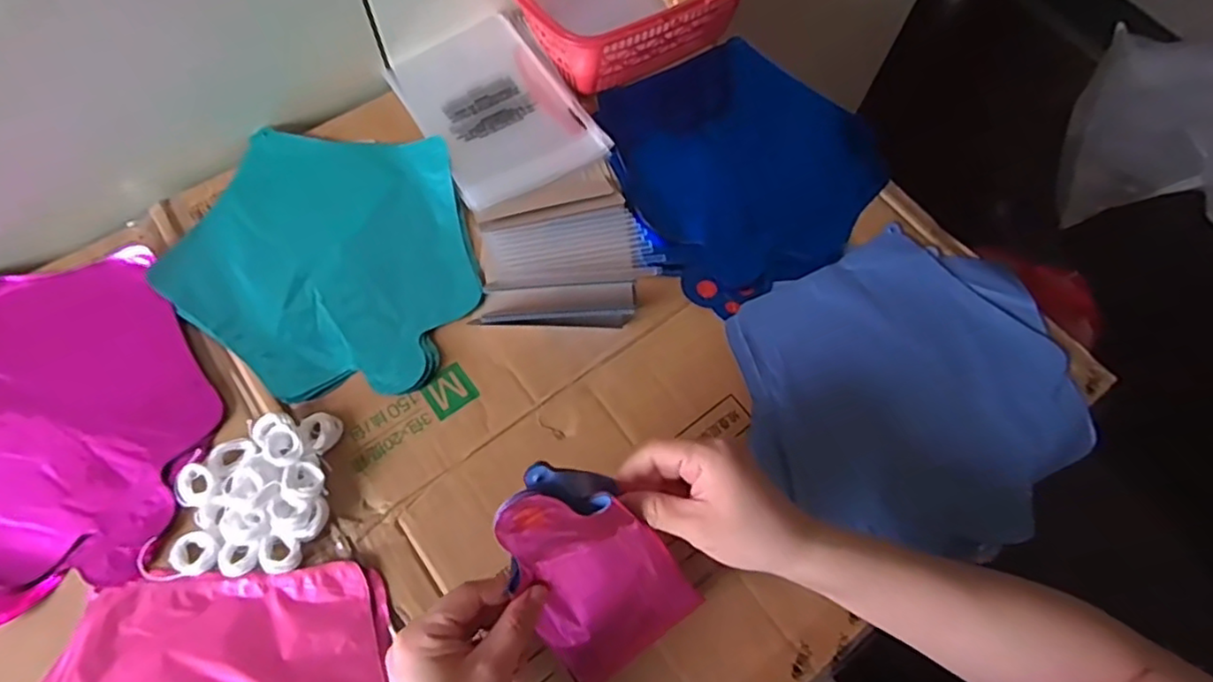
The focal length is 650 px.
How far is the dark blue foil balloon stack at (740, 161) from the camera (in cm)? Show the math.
Edges: (690, 59), (806, 275)
Real size ~ 21.1 cm
Apparent size = sqrt((806 - 690)**2 + (275 - 59)**2) = 245 px
Depth = focal length * real size / apparent size = 650 * 21.1 / 245 = 56.0 cm
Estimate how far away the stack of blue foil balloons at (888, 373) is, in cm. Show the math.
Edges: (841, 259), (992, 556)
Real size ~ 24.9 cm
Apparent size = sqrt((992 - 841)**2 + (556 - 259)**2) = 333 px
Depth = focal length * real size / apparent size = 650 * 24.9 / 333 = 48.6 cm
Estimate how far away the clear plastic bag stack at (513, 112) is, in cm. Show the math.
Edges: (450, 36), (545, 185)
Real size ~ 15.4 cm
Apparent size = sqrt((545 - 450)**2 + (185 - 36)**2) = 177 px
Depth = focal length * real size / apparent size = 650 * 15.4 / 177 = 56.6 cm
